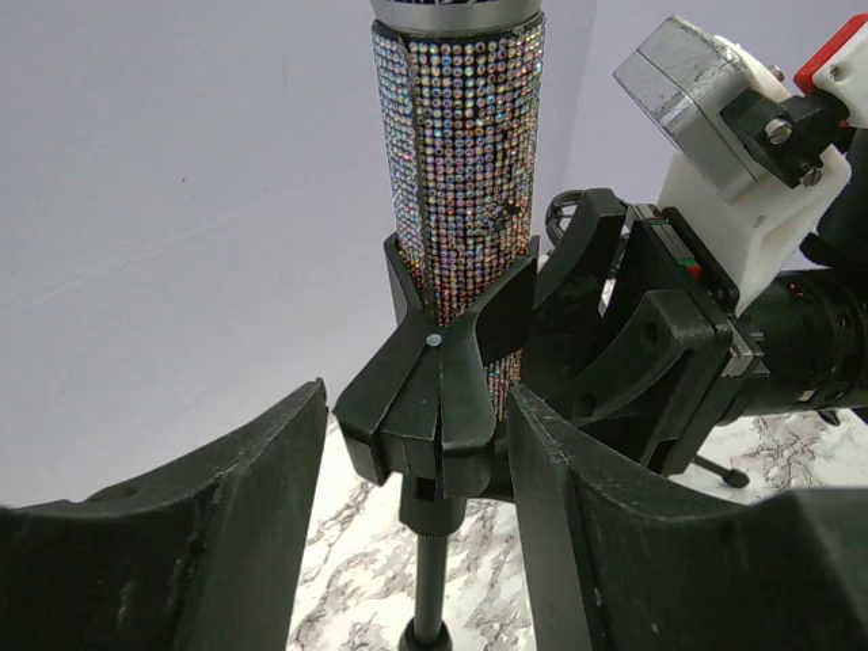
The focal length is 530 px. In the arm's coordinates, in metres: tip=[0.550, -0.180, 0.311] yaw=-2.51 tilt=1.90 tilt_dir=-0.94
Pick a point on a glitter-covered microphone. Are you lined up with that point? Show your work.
Glitter-covered microphone: at (459, 64)
Where the gripper would land if it went straight down: (414, 398)
Error right in the image ≈ 0.009 m
Error up in the image ≈ 0.004 m
Image right, in the arm's axes = (cos(yaw), sin(yaw)) = (cos(-2.51), sin(-2.51)) = (-0.807, -0.590)
Image up, in the arm's axes = (-sin(yaw), cos(yaw)) = (0.590, -0.807)
Move = error right * image right + error up * image up = 0.009 * (-0.807, -0.590) + 0.004 * (0.590, -0.807) = (-0.005, -0.009) m
Target = tip + move = (0.550, -0.180) + (-0.005, -0.009) = (0.545, -0.189) m
Length of the move = sqrt((-0.005)^2 + (-0.009)^2) = 0.010 m
Lined up (within 0.02 m)? 0.010 < 0.02, so yes
